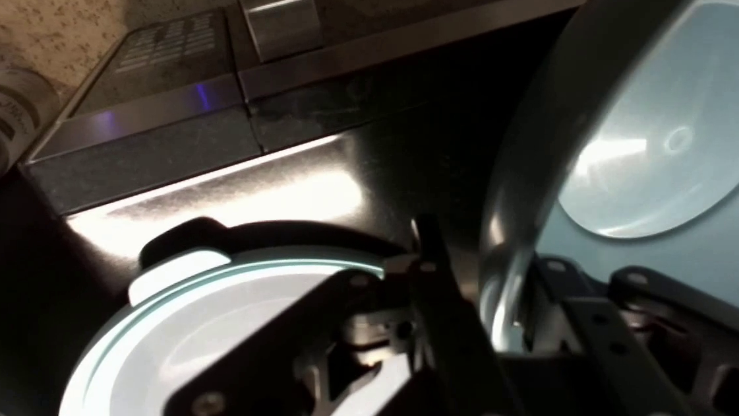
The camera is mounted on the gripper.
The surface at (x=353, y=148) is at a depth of 22 cm.
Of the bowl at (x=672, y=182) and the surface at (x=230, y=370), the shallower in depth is the surface at (x=230, y=370).
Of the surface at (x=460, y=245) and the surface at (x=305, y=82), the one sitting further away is the surface at (x=460, y=245).
